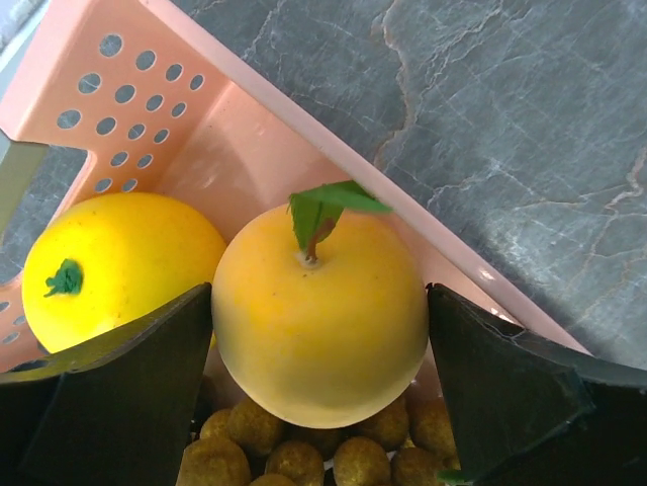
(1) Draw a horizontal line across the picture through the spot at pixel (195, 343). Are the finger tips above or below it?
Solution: above
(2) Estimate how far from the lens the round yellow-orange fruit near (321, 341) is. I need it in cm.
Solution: 11.1 centimetres
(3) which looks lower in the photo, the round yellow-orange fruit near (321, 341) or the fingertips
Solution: the round yellow-orange fruit near (321, 341)
